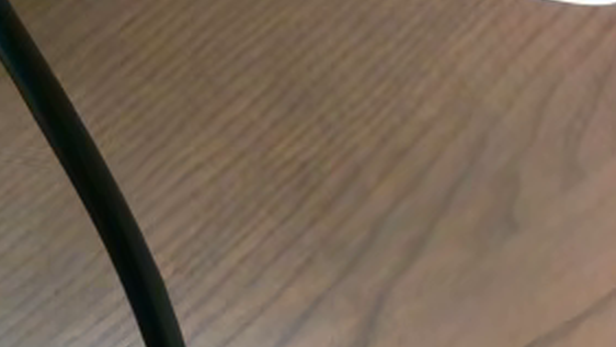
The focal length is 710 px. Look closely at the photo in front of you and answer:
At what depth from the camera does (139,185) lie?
9.65 inches

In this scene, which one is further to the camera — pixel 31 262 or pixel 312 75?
pixel 312 75

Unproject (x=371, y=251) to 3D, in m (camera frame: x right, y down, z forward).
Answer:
(0.023, 0.030, 0.275)

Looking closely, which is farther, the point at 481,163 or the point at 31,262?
the point at 481,163

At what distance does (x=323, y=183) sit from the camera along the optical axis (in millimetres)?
269

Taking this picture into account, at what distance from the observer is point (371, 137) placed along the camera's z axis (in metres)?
0.277

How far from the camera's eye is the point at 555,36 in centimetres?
30.7

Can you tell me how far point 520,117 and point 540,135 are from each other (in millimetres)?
11

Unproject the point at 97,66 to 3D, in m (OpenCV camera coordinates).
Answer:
(-0.073, -0.037, 0.243)

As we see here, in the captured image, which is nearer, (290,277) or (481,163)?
(290,277)

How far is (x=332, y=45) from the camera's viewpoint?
274mm

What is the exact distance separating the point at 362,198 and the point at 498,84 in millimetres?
72

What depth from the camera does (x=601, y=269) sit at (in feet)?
1.016

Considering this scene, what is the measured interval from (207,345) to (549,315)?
14.1 cm

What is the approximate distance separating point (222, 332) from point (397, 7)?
138mm

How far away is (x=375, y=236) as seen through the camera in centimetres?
27.6

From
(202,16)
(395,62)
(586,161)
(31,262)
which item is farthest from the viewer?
(586,161)

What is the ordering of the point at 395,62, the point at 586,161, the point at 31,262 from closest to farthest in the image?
1. the point at 31,262
2. the point at 395,62
3. the point at 586,161

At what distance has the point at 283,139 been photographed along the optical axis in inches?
10.43

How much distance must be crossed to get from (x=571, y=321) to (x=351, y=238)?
101 mm

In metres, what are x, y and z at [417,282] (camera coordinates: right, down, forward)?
(0.041, 0.042, 0.280)

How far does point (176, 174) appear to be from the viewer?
0.250 metres

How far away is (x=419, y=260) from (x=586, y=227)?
74 millimetres
